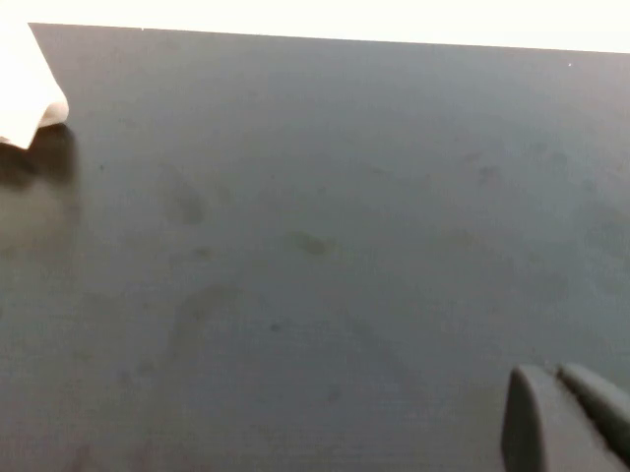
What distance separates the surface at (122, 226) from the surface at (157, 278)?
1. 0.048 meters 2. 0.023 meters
1
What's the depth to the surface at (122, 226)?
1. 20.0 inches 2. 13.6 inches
2
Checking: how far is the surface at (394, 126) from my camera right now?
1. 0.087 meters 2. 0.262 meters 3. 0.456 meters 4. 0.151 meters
3
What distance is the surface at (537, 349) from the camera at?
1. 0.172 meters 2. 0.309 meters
2
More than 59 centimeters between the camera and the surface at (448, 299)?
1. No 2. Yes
1
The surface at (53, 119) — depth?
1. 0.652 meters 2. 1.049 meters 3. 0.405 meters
3
